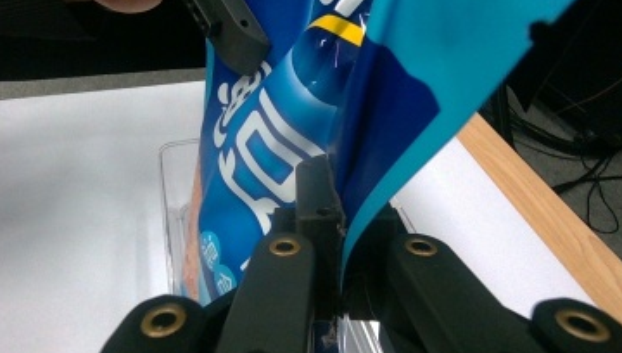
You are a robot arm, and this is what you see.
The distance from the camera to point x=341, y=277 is 0.083 metres.
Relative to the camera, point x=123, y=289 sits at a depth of 0.281 metres.
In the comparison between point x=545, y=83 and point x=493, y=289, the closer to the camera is point x=493, y=289.
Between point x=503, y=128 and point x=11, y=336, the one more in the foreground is point x=11, y=336.
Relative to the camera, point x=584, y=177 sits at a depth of 1.344 metres.
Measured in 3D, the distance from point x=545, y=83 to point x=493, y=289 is 1.439 metres.
